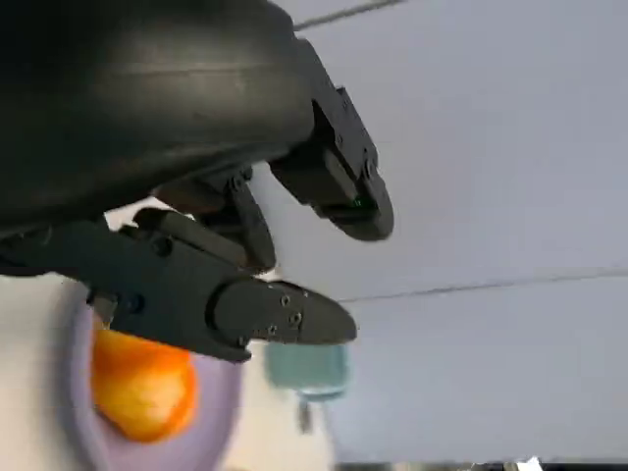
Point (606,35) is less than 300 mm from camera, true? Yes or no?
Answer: No.
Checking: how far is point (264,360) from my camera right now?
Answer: 446 mm.
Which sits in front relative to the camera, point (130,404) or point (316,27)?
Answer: Point (130,404).
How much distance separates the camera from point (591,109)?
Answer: 436 mm.
